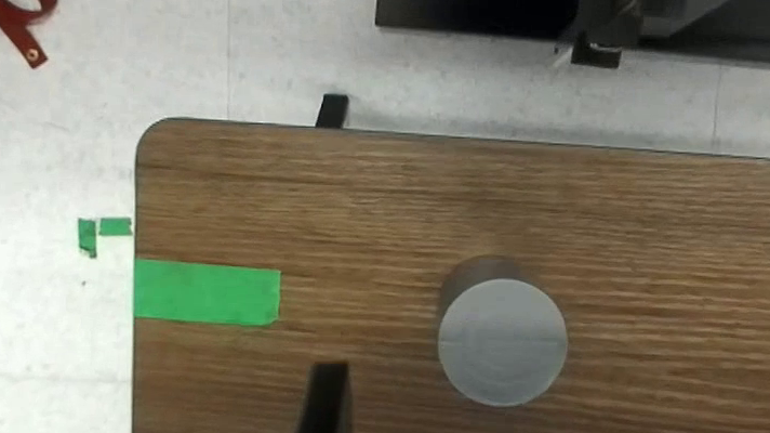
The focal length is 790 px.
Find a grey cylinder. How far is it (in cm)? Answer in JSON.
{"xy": [503, 342], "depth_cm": 26.6}
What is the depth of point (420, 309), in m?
0.33
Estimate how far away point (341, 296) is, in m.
0.33
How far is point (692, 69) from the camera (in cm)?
95.9
